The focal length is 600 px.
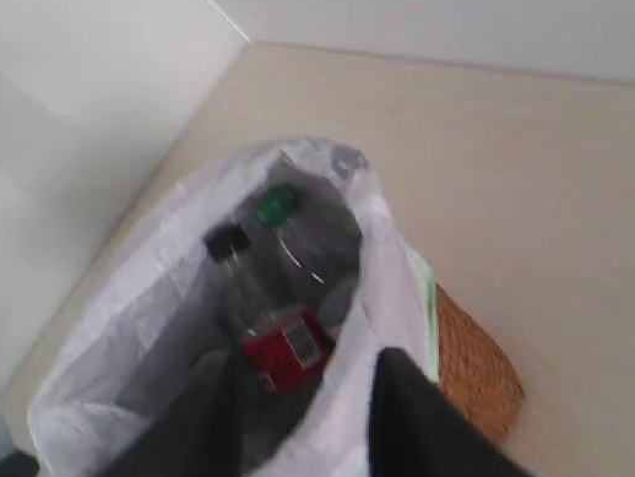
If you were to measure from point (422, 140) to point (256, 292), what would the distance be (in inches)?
11.50

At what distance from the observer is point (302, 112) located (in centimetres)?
83.4

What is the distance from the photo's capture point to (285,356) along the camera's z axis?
0.44 m

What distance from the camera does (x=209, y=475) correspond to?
3.26 inches

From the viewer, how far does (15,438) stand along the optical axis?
877 mm

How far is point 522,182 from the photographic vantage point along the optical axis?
0.56 m

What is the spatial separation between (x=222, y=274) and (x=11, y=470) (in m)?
0.24

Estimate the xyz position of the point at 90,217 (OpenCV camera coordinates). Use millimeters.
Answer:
(-355, -33, 939)

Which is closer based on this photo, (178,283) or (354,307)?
(354,307)

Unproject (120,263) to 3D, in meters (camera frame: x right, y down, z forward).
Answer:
(-0.146, 0.018, 0.446)

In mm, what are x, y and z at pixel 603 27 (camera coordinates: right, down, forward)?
(226, -166, 485)

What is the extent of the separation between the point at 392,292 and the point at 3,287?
0.78m

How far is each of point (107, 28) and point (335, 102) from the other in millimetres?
345

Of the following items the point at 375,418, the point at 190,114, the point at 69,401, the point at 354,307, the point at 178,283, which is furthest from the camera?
the point at 190,114

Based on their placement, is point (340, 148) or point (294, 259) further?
point (294, 259)

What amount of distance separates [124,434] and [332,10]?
533 millimetres

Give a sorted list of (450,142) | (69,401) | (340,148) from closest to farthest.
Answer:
(340,148) < (69,401) < (450,142)

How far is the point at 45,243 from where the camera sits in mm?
909

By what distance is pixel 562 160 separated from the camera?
549 mm

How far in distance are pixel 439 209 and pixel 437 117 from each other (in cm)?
12.2

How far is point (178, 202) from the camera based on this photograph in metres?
0.44

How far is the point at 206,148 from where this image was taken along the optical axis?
0.94m

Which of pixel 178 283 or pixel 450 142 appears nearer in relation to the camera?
pixel 178 283
